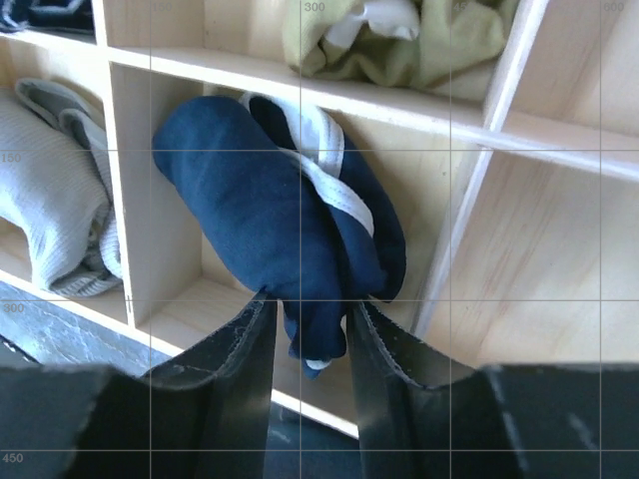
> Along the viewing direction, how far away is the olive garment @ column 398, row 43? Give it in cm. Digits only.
11.6
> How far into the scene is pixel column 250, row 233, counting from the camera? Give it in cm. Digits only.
12.5
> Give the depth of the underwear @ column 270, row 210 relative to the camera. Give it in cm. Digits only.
12.5
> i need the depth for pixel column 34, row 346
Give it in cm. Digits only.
30.7
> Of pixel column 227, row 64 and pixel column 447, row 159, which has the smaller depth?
pixel column 227, row 64
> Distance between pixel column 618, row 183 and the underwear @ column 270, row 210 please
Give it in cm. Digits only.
10.9
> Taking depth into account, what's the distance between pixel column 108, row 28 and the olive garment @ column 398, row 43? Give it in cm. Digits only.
8.4
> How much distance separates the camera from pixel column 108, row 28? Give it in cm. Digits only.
11.1
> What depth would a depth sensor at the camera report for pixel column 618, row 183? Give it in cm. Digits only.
12.0
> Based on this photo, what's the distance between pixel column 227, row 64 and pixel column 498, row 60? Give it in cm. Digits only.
7.8
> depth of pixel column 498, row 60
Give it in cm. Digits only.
10.8
